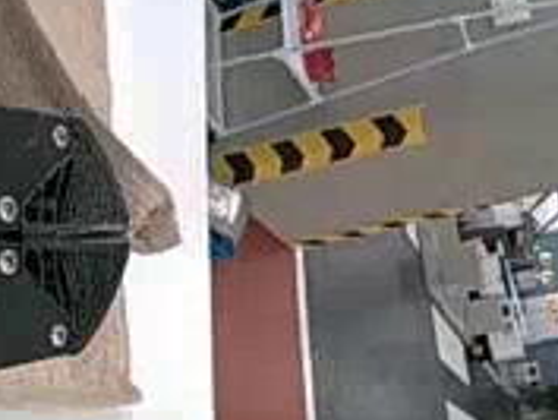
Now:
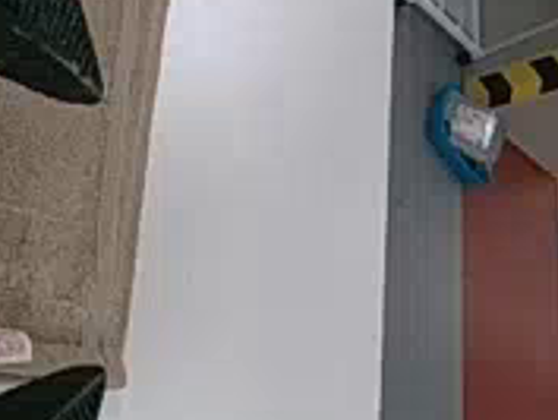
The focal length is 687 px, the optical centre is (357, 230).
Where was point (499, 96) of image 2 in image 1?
[242, 173]
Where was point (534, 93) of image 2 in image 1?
[275, 172]
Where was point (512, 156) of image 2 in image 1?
[254, 230]
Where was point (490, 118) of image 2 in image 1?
[234, 194]
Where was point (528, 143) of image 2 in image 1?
[268, 218]
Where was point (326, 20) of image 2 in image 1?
[164, 152]
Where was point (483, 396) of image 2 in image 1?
out of view
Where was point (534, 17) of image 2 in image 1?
[273, 104]
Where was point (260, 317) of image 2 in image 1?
[134, 412]
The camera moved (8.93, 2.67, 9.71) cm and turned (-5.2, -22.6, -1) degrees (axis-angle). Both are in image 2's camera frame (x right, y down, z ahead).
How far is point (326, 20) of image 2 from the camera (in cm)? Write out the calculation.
Match in image 1: (164, 152)
Lens distortion: small
Corrected for the turn = (164, 152) rotated by (5.2, 22.6, 1) degrees = (442, 90)
Disparity in x = 442 - 326 = 116 px
Pixels from centre = 442 - 357 = 85 px
Depth = (focal length × move right - pixels from centre × move ahead) / disparity = (687 × 8.93 - 85 × 9.71) / 116 = (6134.91 - 825.35) / 116 = 5309.56 / 116 = 45.8 cm
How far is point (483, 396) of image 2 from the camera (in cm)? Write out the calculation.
Match in image 1: out of view, so can't triangulate
Depth ≈ 220.8 cm
